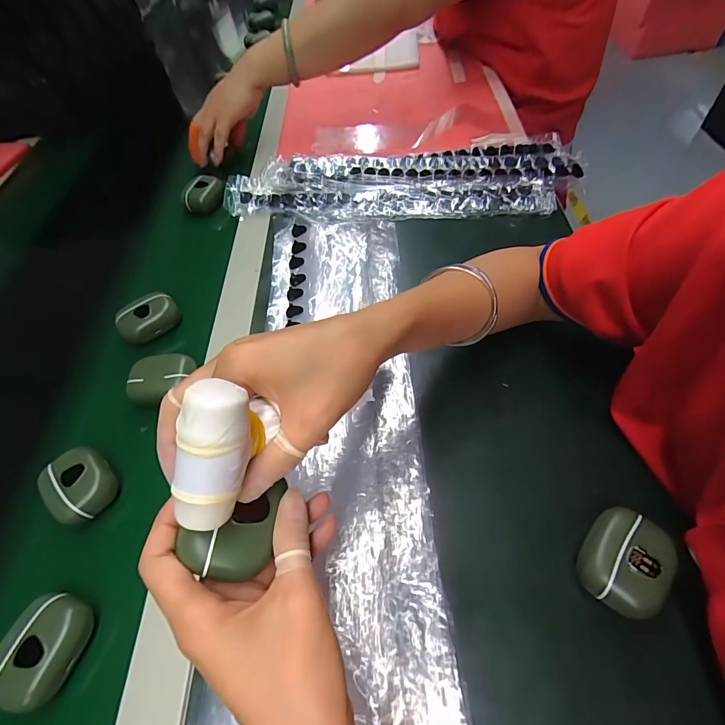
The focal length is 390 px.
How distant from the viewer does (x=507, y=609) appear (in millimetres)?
253

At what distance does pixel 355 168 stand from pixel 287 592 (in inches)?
19.01

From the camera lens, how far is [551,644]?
240 mm

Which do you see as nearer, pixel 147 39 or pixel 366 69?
pixel 366 69

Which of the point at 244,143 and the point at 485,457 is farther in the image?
the point at 244,143

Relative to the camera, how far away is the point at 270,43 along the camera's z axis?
1.622 feet

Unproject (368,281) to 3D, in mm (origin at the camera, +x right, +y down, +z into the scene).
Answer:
(6, -85, 414)

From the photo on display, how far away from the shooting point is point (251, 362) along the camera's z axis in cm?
17.7

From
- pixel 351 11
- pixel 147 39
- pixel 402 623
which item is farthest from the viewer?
pixel 147 39

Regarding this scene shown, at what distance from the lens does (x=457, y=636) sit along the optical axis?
244 millimetres

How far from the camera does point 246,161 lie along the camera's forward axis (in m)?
0.614

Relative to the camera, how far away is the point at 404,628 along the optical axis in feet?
0.813

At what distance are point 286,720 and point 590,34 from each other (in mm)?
896

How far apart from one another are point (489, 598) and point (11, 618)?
0.897 m

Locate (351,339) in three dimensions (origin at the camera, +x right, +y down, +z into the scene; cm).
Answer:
(-0.5, -1.1, 19.3)

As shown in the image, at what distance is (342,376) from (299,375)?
0.066ft

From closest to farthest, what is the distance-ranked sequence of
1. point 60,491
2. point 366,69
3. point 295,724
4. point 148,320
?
point 295,724 → point 60,491 → point 148,320 → point 366,69

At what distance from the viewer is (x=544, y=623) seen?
247mm

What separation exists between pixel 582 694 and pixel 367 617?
0.128 m

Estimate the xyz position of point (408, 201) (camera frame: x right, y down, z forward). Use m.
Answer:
(0.056, -0.196, 0.480)

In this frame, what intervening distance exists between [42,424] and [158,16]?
1101 millimetres

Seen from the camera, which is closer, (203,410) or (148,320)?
(203,410)

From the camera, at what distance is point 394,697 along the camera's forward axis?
228 millimetres
